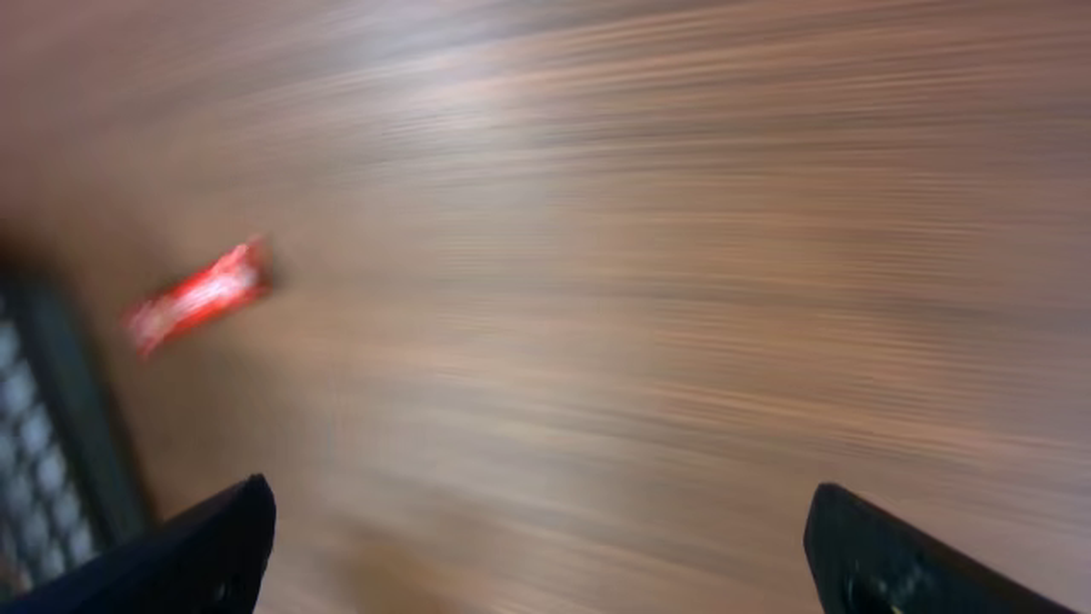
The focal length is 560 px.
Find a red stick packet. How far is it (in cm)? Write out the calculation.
Position in the image: (225, 287)
Opposite edges: (189, 279), (209, 318)
Span in the image = sqrt((209 - 189)**2 + (318 - 279)**2) = 44 px
Actual span ~ 2.7 cm
Depth = focal length * actual span / span in the image = 560 * 2.7 / 44 = 34.4 cm
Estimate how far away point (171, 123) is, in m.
0.315
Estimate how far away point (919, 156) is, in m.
0.171
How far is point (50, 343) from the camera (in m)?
0.409
